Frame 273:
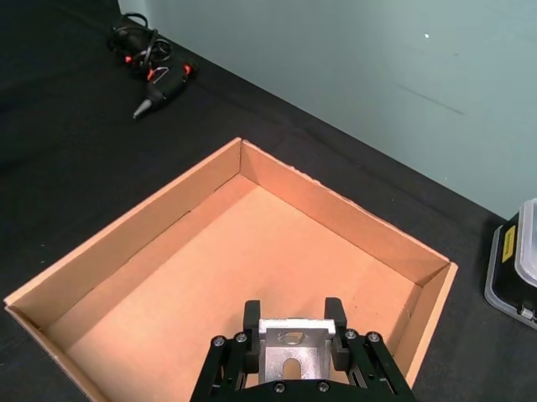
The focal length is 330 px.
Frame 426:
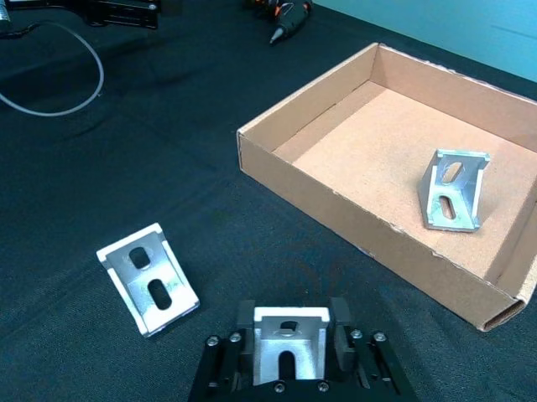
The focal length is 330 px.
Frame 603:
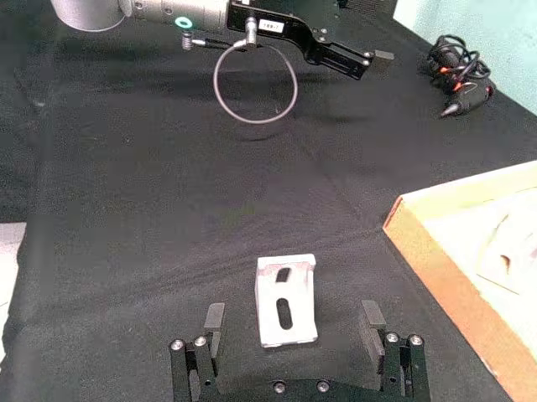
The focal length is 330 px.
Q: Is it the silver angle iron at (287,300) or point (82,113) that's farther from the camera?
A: It would be point (82,113).
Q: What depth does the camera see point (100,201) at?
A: Its depth is about 265 millimetres.
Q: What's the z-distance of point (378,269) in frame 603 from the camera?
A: Roughly 250 millimetres.
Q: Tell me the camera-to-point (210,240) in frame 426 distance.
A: The camera is 227 millimetres from point (210,240) in frame 426.
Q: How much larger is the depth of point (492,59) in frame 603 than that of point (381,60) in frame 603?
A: Roughly 472 millimetres farther from the camera.
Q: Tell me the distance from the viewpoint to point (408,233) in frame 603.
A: Its depth is about 250 millimetres.
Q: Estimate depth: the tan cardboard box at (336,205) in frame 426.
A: Estimated at 213 millimetres.
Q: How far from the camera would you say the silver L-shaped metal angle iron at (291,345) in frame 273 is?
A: Estimated at 148 millimetres.
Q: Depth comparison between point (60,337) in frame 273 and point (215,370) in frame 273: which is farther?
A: It would be point (60,337) in frame 273.
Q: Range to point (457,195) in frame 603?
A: 279 millimetres from the camera.
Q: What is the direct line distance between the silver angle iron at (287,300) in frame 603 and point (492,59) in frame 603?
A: Around 840 millimetres.
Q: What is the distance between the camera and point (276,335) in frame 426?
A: 152 millimetres.
